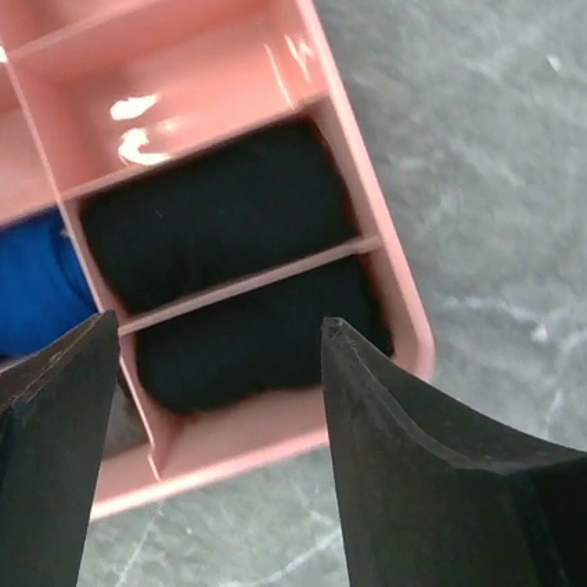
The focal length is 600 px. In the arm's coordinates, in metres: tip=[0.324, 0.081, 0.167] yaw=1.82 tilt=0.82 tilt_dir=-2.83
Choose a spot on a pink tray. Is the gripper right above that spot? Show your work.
Pink tray: at (18, 78)
Spot straight below the gripper: (242, 285)
Gap right in the image ≈ -0.089 m
Gap up in the image ≈ 0.084 m
Image right, in the arm's axes = (cos(yaw), sin(yaw)) = (cos(1.82), sin(1.82)) = (-0.247, 0.969)
Image up, in the arm's axes = (-sin(yaw), cos(yaw)) = (-0.969, -0.247)
Move = gap right × image right + gap up × image up = -0.089 × (-0.247, 0.969) + 0.084 × (-0.969, -0.247) = (-0.059, -0.107) m
Goal = tip + move = (0.324, 0.081) + (-0.059, -0.107) = (0.265, -0.026) m
Length of the move = √((-0.059)² + (-0.107)²) = 0.122 m
Lined up (within 0.02 m)? 0.122 ≥ 0.02, so no
